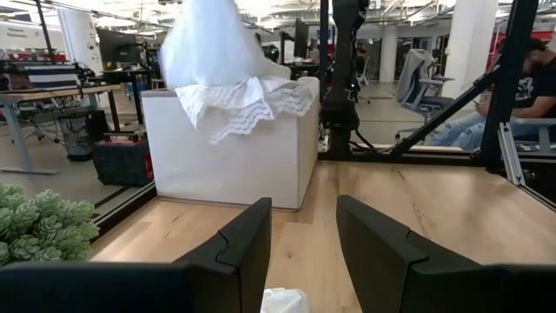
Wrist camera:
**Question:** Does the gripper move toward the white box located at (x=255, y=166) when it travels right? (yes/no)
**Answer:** no

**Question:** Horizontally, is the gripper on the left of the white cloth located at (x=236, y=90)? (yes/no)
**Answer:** no

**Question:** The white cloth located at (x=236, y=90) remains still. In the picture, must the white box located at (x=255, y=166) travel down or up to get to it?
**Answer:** up

